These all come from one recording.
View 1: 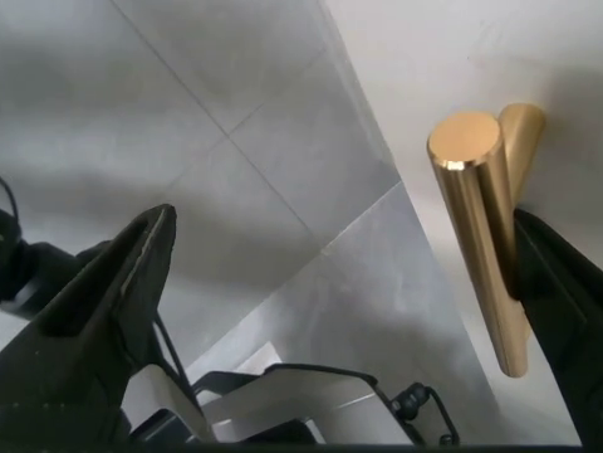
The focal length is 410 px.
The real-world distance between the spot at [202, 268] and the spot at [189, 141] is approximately 10.4 inches.
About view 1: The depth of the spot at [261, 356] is 34.8 inches.
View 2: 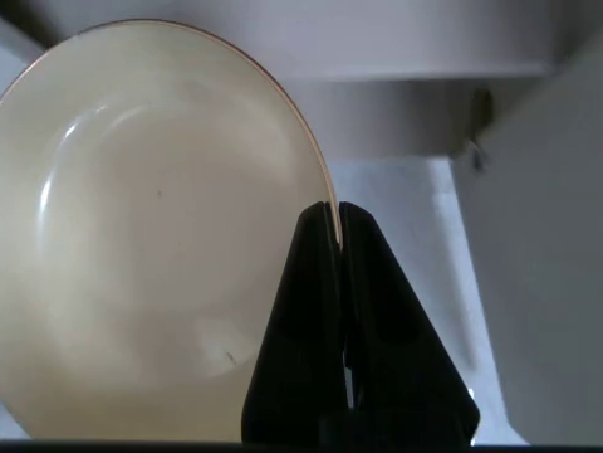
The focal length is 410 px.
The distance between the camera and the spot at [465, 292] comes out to 28.5 inches.
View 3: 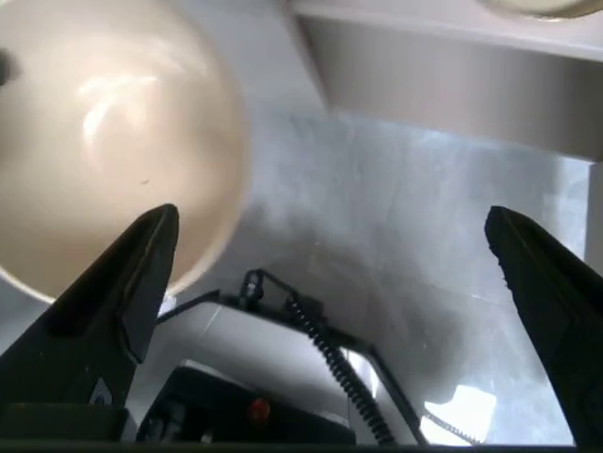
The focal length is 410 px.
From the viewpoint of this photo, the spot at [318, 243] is 31.9 inches away.
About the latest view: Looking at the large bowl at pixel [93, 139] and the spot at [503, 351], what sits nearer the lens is the large bowl at pixel [93, 139].
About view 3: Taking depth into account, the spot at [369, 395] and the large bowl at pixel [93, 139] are 17.0 inches apart.
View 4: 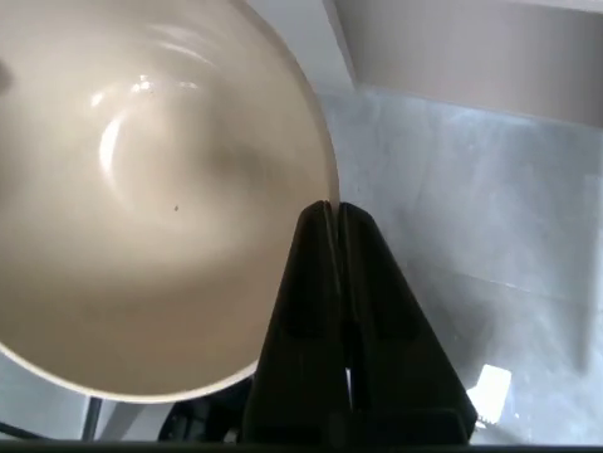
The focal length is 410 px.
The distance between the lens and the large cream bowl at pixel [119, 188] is 7.6 inches.
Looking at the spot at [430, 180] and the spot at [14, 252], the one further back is the spot at [430, 180].
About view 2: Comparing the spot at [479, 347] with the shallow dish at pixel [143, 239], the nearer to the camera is the shallow dish at pixel [143, 239].
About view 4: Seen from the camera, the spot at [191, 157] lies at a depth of 7.5 inches.
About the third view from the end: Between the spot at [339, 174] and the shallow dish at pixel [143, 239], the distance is 23.1 inches.
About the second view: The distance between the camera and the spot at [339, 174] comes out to 29.2 inches.
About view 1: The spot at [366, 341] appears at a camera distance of 31.2 inches.
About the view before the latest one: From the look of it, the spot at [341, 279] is 31.4 inches from the camera.
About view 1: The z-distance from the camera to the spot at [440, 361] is 28.2 inches.
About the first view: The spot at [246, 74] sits 23.7 inches from the camera.
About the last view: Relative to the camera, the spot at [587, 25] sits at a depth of 21.3 inches.
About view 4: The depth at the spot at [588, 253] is 26.3 inches.
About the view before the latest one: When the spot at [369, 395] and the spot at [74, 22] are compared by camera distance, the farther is the spot at [369, 395].
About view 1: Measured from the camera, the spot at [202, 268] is 30.9 inches away.
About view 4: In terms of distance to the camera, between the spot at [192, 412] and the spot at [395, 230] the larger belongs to the spot at [395, 230].
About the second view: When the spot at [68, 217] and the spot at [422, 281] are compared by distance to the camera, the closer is the spot at [68, 217].
